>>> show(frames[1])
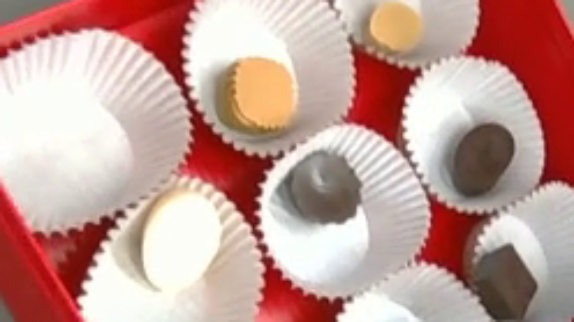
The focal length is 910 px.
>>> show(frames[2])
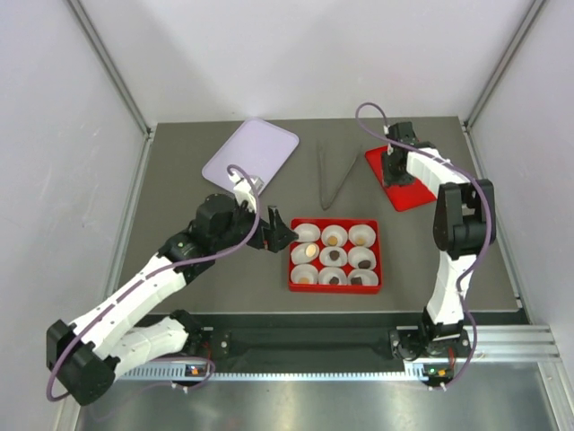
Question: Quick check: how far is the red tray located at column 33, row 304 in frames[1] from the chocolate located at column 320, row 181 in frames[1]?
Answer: 12.4 cm

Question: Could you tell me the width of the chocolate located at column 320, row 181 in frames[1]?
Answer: 3.2 cm

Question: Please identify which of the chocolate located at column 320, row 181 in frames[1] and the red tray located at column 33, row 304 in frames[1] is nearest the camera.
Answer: the red tray

